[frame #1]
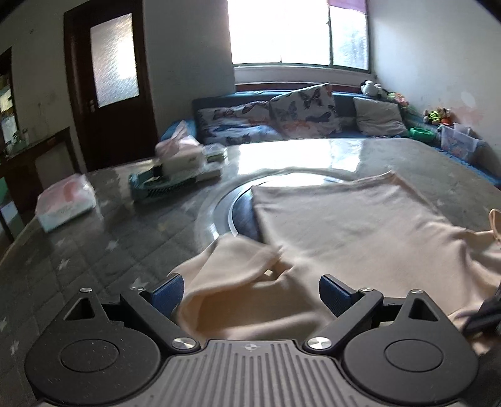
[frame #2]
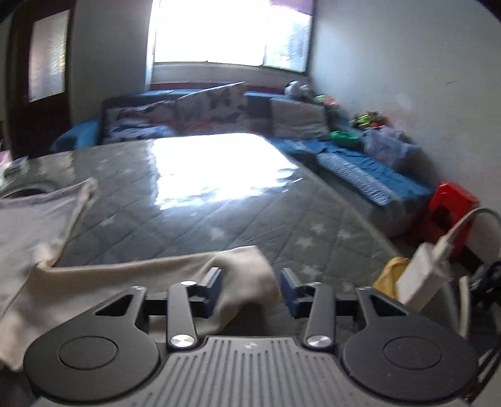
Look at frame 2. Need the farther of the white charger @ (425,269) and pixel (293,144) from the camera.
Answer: pixel (293,144)
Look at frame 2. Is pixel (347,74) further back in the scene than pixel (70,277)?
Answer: yes
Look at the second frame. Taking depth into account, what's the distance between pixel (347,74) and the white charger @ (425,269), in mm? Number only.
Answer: 2817
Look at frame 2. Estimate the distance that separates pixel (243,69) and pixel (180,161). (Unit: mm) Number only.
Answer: 2667
